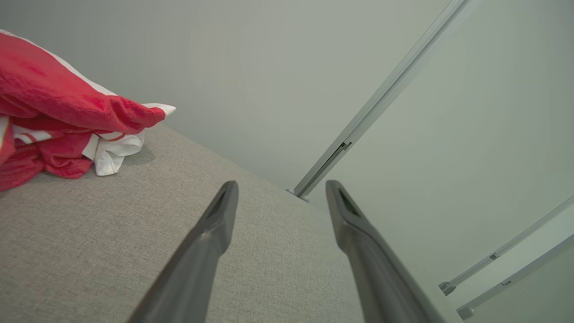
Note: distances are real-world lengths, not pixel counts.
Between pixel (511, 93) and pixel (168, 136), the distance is 101.0 cm.
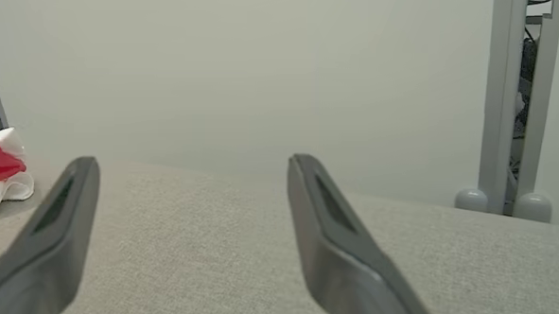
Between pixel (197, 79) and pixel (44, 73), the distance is 37.8 cm.
